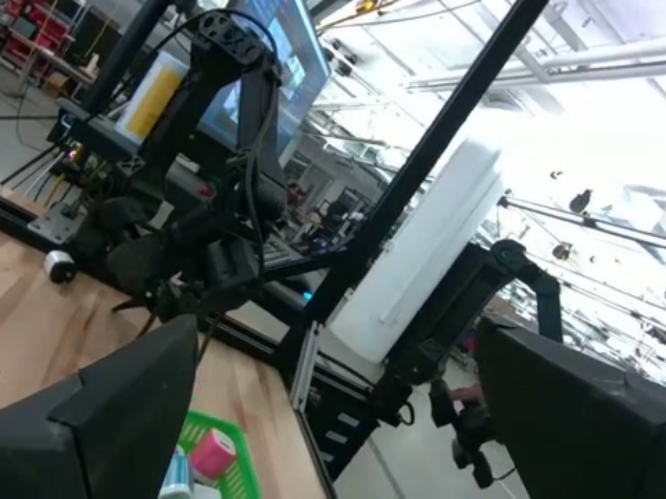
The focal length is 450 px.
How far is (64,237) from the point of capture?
0.624 meters

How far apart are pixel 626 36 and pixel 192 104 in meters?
3.638

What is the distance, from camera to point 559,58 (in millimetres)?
3324

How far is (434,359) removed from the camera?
33.08 inches

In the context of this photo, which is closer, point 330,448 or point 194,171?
point 330,448

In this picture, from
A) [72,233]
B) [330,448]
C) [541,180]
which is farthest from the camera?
[541,180]

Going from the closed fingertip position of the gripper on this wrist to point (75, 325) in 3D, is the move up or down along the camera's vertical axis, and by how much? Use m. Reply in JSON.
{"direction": "down", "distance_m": 0.067}

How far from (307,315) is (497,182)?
383.1 cm

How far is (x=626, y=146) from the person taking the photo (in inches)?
155.21

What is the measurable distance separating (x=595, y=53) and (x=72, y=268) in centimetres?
354.8

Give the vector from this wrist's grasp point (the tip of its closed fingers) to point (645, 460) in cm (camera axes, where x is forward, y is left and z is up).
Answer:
(-4.6, -4.1, -0.8)

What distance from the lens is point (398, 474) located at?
106.00 inches

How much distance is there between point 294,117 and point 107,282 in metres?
0.984

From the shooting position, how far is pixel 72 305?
52.4 centimetres

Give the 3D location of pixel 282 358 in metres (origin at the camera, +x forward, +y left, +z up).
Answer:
(0.755, 0.087, -0.184)

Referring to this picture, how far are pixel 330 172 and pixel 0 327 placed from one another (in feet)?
14.576

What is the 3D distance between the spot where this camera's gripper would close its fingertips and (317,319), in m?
0.659

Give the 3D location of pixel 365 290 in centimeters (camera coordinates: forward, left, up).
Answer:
(442.0, -30.6, -39.9)

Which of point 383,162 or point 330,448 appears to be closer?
point 330,448

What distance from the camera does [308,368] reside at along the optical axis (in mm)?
719

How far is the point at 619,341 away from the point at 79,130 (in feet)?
16.012

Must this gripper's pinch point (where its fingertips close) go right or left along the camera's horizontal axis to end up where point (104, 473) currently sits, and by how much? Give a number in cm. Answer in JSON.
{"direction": "left", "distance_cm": 3.4}

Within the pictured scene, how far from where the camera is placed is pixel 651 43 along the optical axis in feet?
9.178

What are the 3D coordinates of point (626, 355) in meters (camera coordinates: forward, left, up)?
(4.401, -2.737, -0.996)

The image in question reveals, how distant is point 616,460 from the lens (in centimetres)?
6.8

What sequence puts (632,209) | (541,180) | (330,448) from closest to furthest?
(330,448) < (632,209) < (541,180)

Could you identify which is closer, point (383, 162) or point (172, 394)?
point (172, 394)
